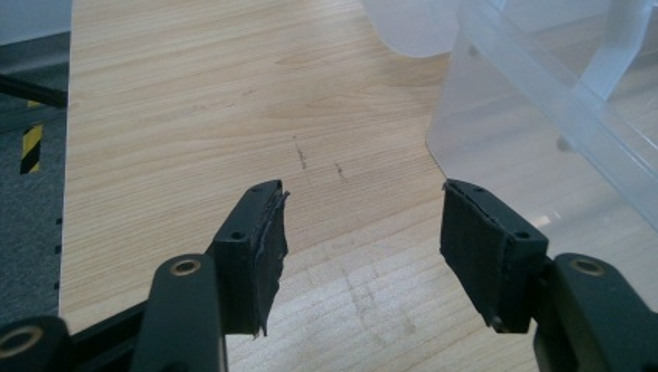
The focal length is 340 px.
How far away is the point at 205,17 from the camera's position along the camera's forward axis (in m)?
0.310

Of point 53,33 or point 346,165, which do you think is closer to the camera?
point 346,165

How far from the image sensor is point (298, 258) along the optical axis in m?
0.190

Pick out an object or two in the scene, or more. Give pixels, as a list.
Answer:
- clear bin (542, 115)

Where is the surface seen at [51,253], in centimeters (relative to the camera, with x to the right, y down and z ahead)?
(-67.6, 16.5, 81.3)

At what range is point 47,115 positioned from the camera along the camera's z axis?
3.431ft

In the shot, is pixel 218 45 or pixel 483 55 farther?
pixel 218 45

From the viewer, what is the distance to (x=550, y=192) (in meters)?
0.144

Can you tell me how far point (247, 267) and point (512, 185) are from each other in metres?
0.143

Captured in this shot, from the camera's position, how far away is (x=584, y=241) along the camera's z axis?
0.137m

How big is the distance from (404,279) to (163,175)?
164mm

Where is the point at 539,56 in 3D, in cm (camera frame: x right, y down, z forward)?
(7.7, -4.7, 12.2)

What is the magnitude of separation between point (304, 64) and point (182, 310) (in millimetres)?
250

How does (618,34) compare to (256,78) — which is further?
(256,78)

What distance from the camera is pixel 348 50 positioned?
0.284 metres

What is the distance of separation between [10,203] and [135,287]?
3.359 ft

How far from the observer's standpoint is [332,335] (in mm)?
168

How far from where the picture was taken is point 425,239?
195 mm
